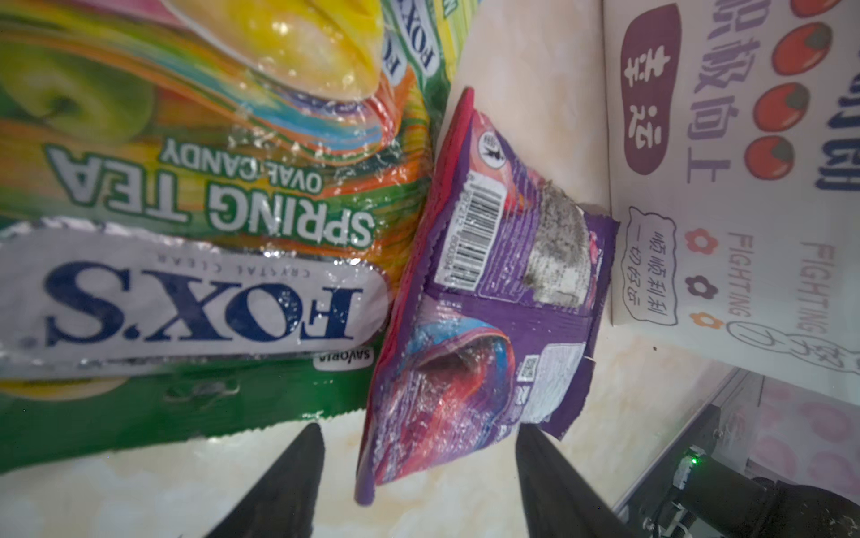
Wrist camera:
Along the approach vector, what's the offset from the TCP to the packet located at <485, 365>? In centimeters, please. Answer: 2.9 cm
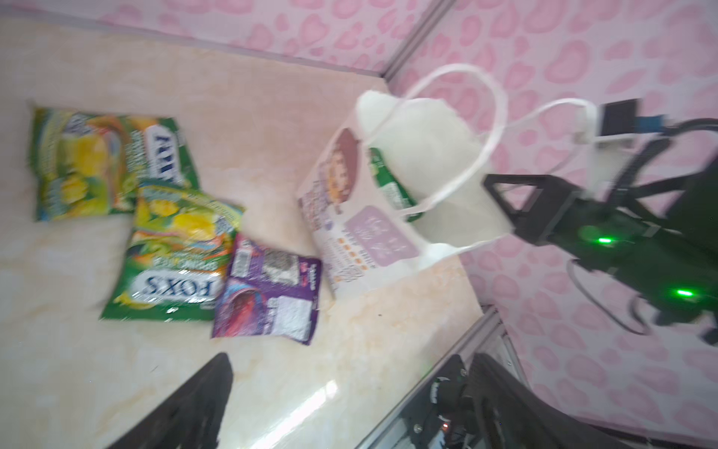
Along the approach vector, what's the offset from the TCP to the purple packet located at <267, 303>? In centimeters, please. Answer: 21.9 cm
